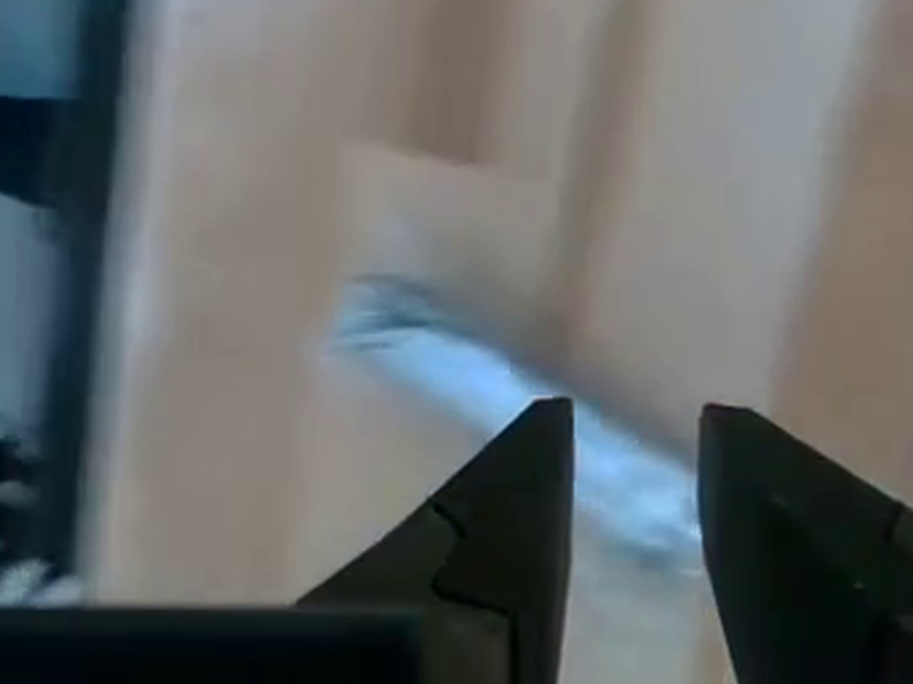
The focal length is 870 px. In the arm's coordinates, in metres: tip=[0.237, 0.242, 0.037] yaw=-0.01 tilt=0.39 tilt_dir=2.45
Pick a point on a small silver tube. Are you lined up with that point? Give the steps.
Small silver tube: at (473, 378)
Where the gripper would land: (696, 355)
Error right in the image ~ -0.042 m
Error up in the image ~ -0.006 m
Image right, in the arm's axes = (cos(yaw), sin(yaw)) = (cos(-0.01), sin(-0.01)) = (1.000, -0.010)
Image up, in the arm's axes = (-sin(yaw), cos(yaw)) = (0.010, 1.000)
Move = error right * image right + error up * image up = -0.042 * (1.000, -0.010) + (-0.006) * (0.010, 1.000) = (-0.042, -0.006) m
Target = tip + move = (0.237, 0.242) + (-0.042, -0.006) = (0.195, 0.236) m
Length of the move = sqrt((-0.042)**2 + (-0.006)**2) = 0.042 m
Lined up (within 0.02 m)? 0.042 >= 0.02, so no
